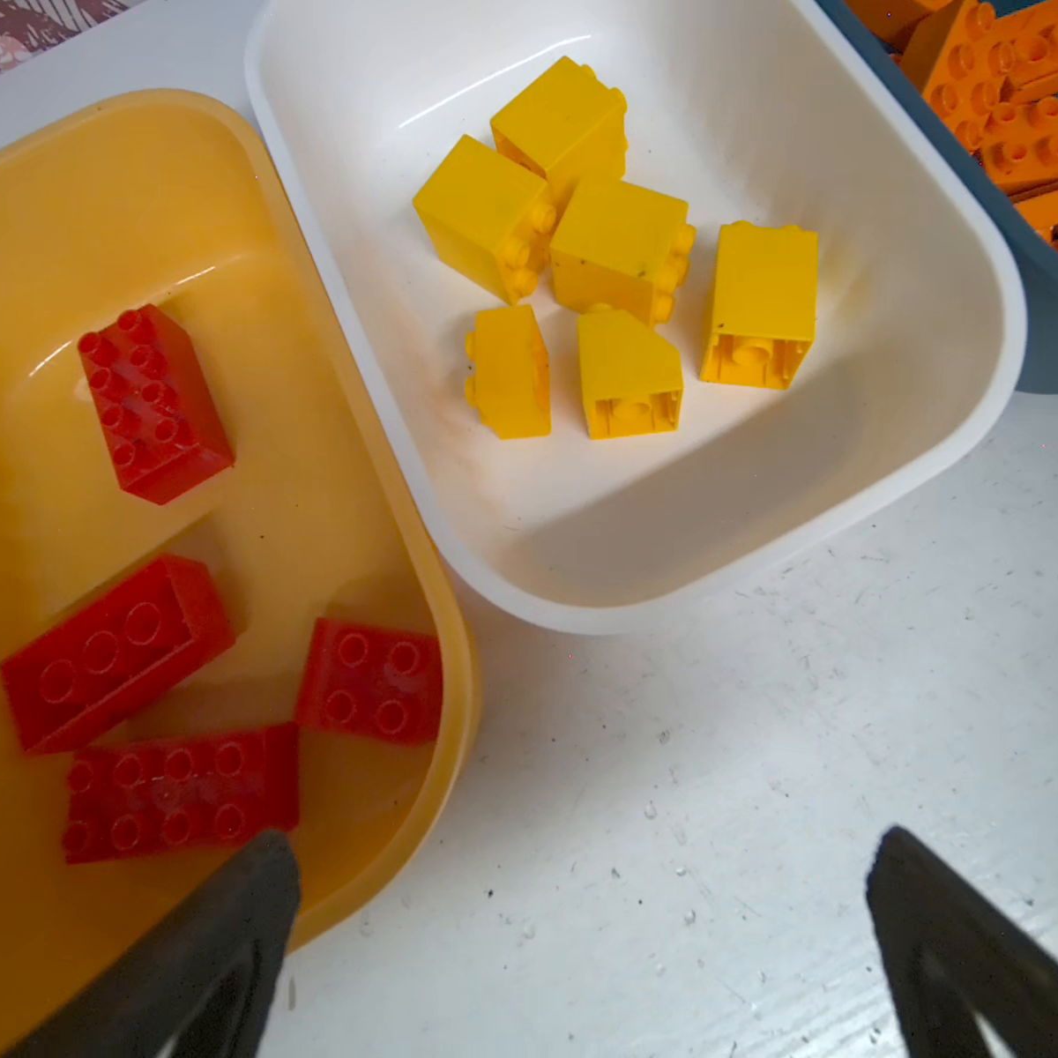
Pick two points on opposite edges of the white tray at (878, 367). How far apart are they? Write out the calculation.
Physical size ≈ 16.2 cm
Edge pixels: (355, 356), (910, 119)
Size in the image = √((910 − 355)² + (356 − 119)²) = 603 px
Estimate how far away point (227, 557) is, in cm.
21.7
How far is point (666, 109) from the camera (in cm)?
24.3
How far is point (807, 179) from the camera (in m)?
0.198
